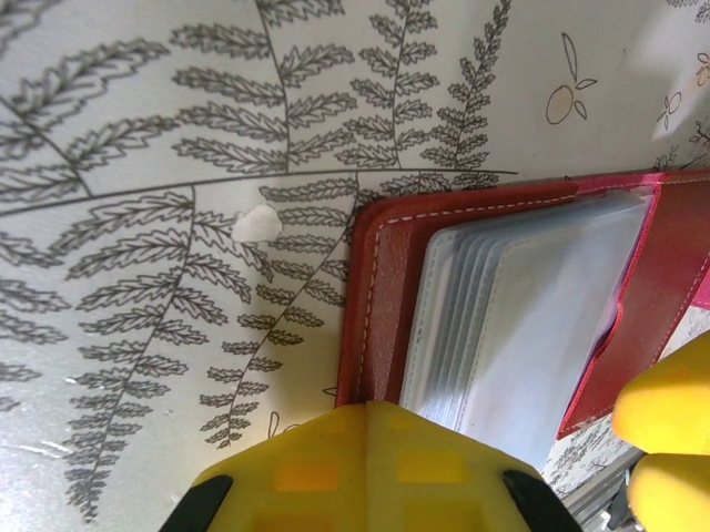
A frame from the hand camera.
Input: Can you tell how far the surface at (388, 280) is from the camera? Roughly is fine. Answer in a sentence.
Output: It's 78 mm away.
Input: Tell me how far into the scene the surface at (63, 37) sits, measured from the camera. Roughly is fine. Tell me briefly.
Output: 42 mm, roughly.
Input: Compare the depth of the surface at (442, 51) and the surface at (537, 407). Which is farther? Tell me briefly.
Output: The surface at (537, 407).
